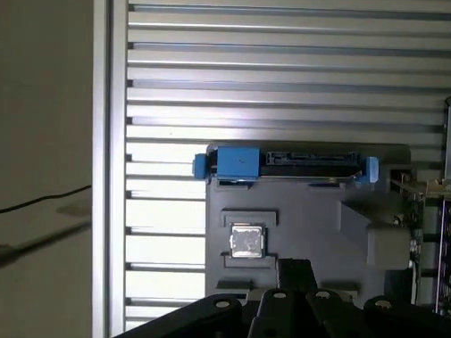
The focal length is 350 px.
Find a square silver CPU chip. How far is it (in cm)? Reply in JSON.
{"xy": [246, 237], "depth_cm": 36.1}
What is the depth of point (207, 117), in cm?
37.5
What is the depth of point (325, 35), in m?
0.371
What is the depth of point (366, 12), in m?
0.369
